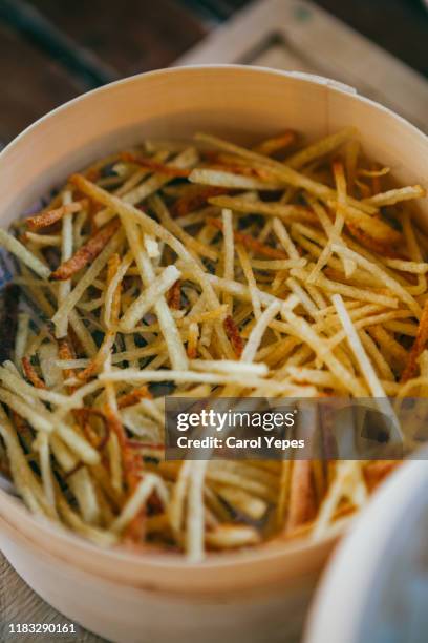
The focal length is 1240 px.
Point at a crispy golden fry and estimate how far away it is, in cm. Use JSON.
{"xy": [251, 242], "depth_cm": 52.8}
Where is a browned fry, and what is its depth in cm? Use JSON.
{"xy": [125, 449], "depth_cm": 46.2}
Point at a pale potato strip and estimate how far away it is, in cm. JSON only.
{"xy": [85, 283], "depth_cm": 51.9}
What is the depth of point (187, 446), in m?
0.472
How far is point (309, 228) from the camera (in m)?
0.533
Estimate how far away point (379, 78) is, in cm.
65.0
